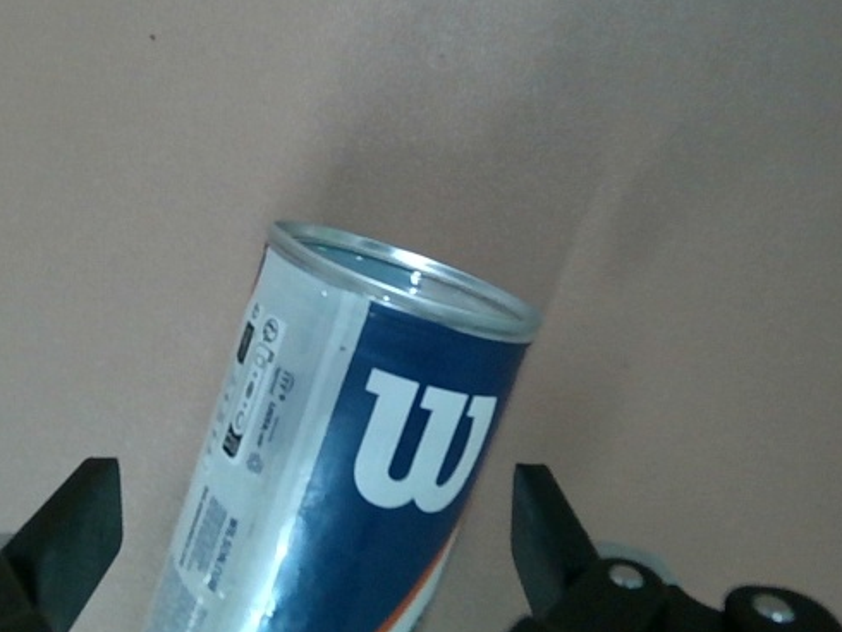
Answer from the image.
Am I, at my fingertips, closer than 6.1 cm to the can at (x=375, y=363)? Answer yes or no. Yes
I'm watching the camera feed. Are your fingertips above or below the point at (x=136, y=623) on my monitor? Above
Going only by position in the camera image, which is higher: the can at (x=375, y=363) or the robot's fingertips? The can at (x=375, y=363)
